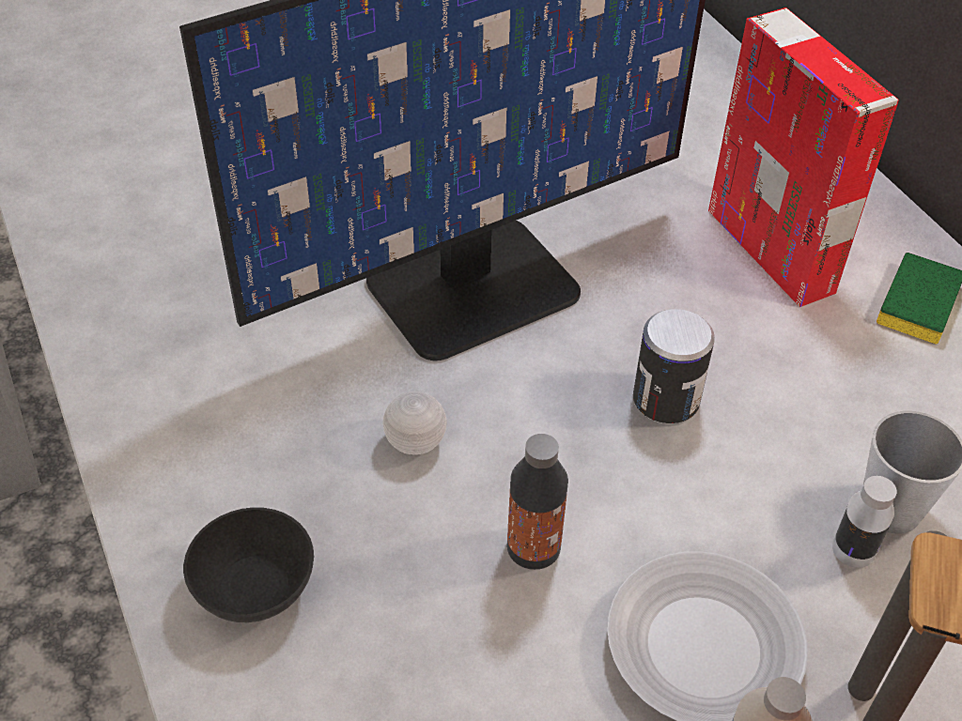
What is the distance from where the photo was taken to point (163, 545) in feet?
3.91

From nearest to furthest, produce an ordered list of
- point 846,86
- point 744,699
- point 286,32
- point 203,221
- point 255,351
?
point 744,699 < point 286,32 < point 846,86 < point 255,351 < point 203,221

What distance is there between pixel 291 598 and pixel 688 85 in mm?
743

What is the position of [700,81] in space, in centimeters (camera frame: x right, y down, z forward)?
(31.8, -40.5, 174.3)

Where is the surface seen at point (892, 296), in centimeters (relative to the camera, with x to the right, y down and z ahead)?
(48.2, -7.5, 140.9)

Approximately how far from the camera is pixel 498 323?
1392 millimetres

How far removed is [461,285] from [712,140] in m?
0.46

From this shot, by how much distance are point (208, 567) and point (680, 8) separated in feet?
2.53

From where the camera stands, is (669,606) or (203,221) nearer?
(669,606)

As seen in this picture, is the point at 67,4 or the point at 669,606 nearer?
the point at 669,606

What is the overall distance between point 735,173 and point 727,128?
0.183 ft

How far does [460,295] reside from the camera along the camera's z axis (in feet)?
4.67

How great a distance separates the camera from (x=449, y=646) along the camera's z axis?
1.12 meters

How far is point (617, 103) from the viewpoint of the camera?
1.36 metres

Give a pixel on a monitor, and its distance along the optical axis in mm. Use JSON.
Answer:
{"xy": [426, 145], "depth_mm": 1244}

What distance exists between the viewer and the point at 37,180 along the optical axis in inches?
61.81

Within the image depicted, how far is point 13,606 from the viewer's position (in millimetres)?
1922

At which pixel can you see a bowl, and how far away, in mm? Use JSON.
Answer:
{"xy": [249, 564], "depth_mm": 1174}

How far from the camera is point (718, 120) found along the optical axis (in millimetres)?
1679
